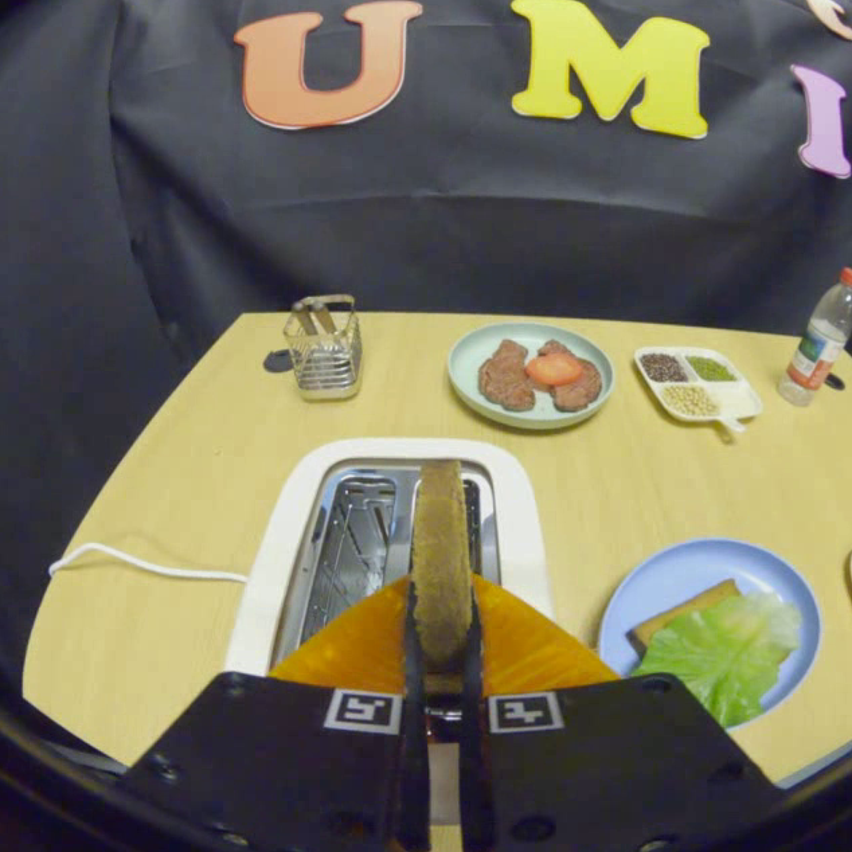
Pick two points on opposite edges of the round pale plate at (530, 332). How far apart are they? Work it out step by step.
True size ~ 20.5 cm
Edges: (449, 376), (614, 376)
Size in the image = 614 - 449 = 165 px
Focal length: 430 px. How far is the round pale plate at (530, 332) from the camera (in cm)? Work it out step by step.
Distance from the camera = focal length * true size / size in the image = 430 * 20.5 / 165 = 53.4 cm
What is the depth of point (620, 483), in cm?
39.8
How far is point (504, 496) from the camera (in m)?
0.19
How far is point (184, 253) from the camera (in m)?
0.63
